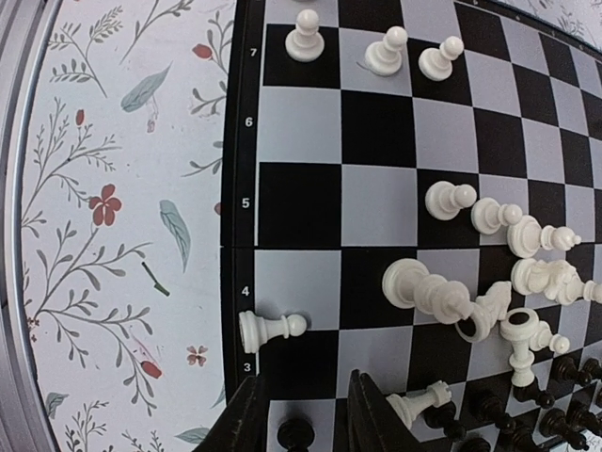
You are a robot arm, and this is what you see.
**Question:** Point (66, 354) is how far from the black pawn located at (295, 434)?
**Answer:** 12.2 cm

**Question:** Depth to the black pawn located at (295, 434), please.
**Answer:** 11.3 cm

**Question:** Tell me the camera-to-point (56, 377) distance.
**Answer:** 12.4 cm

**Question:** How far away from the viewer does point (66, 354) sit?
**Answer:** 12.6 cm

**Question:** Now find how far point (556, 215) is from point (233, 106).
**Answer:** 16.5 cm

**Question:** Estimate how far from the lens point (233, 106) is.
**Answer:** 11.9 cm

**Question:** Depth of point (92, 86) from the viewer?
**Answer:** 12.8 cm

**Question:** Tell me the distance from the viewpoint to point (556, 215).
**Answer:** 13.0 cm

